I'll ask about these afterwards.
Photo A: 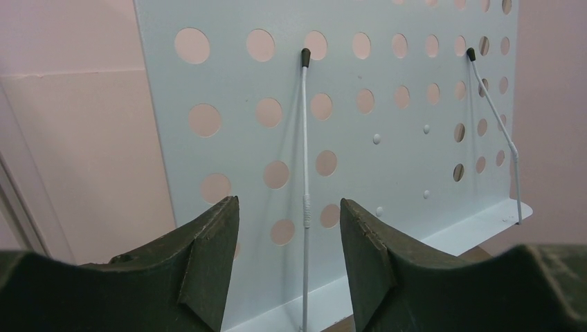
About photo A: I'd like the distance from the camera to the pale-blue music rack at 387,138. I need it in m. 0.253 m
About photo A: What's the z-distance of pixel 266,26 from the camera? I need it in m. 0.187 m
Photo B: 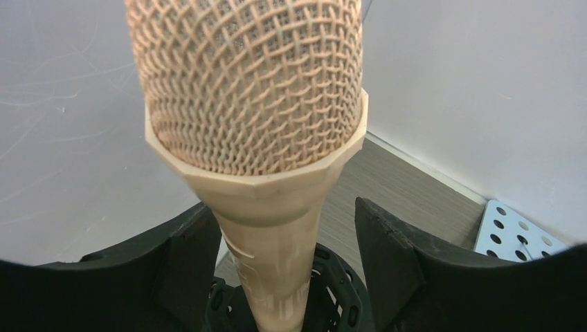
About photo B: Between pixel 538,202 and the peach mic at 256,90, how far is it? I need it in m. 0.649 m
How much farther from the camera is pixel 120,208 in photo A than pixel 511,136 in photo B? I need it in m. 0.216 m
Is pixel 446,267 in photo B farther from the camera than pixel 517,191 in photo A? No
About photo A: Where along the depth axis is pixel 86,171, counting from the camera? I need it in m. 0.623 m
